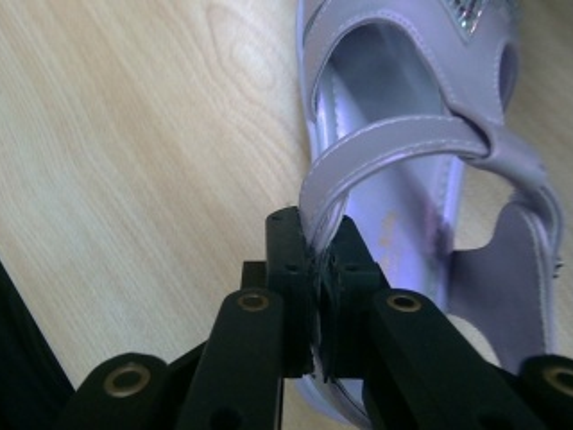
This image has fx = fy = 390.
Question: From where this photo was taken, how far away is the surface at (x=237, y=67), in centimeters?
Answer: around 16.2 centimeters

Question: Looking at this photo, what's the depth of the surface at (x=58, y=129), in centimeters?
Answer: around 16.4 centimeters

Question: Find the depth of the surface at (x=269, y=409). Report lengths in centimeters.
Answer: around 4.9 centimeters

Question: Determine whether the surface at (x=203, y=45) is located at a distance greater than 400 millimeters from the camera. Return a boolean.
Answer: false

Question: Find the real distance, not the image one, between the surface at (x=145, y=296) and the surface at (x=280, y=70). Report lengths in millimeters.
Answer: around 108 millimeters

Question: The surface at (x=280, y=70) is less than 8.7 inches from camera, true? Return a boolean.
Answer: true

